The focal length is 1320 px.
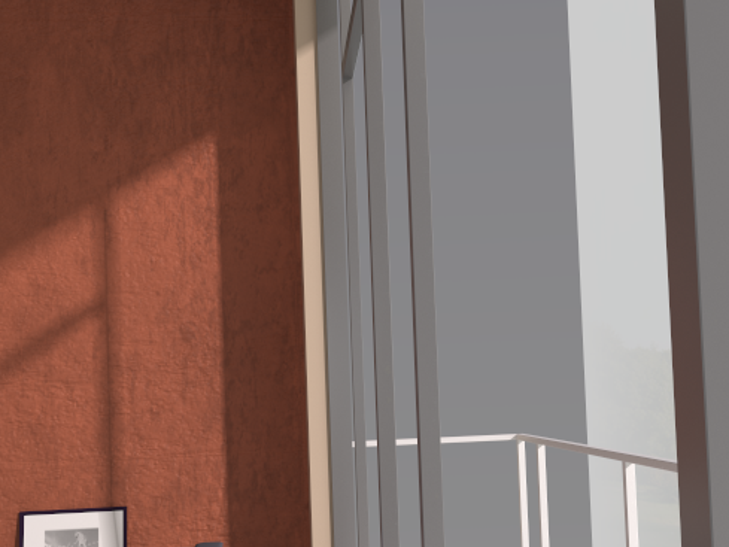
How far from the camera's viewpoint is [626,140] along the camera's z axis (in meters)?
23.1

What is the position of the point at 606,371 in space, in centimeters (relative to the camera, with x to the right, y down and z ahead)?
(427, 174, 2312)

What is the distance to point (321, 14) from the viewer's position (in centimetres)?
560

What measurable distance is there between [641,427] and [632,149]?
4868 mm

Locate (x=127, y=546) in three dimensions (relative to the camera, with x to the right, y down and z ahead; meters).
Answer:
(-1.05, 1.22, 5.96)

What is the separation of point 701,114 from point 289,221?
5.54 metres

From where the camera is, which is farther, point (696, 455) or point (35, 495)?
point (35, 495)

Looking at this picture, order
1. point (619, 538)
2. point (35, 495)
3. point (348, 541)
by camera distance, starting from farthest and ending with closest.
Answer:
1. point (619, 538)
2. point (35, 495)
3. point (348, 541)

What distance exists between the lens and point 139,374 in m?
6.03

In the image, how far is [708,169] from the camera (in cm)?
61

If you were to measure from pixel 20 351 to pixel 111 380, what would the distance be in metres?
0.42

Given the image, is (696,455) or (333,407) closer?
(696,455)

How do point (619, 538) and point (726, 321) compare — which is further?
point (619, 538)

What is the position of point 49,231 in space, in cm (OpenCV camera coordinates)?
(-140, -19, 606)

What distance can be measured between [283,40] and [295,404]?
1.68m

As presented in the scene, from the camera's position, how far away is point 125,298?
605cm

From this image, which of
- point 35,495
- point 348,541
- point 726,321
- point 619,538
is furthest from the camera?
point 619,538

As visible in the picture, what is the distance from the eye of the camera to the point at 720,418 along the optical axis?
23.7 inches

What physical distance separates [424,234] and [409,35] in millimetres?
358

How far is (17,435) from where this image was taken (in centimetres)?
597

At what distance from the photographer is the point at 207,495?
6.00m

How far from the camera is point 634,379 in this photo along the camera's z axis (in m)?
22.8

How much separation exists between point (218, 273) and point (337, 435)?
1.07 meters
